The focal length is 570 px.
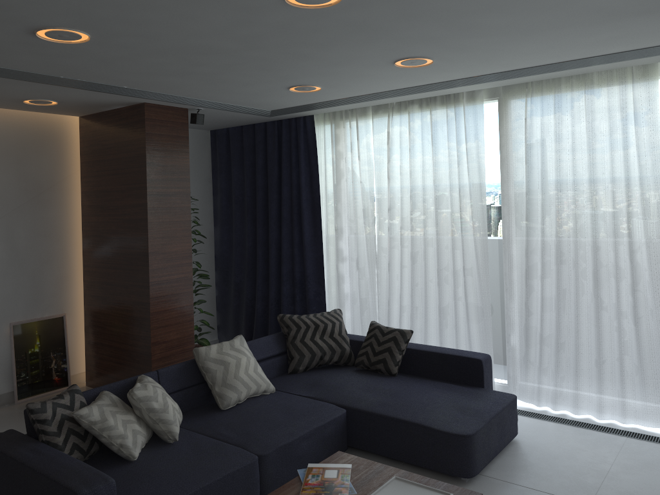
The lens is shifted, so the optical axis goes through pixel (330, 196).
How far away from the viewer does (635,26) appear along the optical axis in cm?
303

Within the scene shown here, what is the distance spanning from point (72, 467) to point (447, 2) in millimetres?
2691

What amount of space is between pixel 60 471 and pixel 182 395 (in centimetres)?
127

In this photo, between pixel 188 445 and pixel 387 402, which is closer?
pixel 188 445

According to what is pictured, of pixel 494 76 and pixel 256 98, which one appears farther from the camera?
pixel 256 98

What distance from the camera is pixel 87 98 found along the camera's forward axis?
4.53m

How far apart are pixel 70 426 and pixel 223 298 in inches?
143

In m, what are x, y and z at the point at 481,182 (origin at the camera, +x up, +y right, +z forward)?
(0.12, 1.27, 4.77)

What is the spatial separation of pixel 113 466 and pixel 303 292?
3.12 meters

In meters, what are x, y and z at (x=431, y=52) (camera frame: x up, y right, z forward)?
(0.87, 0.61, 3.45)

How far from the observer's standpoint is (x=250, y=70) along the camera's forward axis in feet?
12.4

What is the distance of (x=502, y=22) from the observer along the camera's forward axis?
9.49ft

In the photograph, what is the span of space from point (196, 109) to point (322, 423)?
2.99 m

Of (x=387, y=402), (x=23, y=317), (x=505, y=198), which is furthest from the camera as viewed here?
(x=23, y=317)

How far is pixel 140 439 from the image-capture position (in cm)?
310

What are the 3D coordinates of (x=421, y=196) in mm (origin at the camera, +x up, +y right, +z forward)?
(-2, 831, 5148)

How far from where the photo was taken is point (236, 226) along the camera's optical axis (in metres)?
6.43

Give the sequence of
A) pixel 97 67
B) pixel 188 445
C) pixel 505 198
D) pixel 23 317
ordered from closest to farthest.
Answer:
1. pixel 188 445
2. pixel 97 67
3. pixel 505 198
4. pixel 23 317

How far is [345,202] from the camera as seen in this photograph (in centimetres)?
568

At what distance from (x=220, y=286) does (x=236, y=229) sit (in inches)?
28.8

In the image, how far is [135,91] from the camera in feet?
14.2

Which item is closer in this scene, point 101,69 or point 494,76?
point 101,69

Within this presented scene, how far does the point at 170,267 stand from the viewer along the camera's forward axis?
4.94 meters
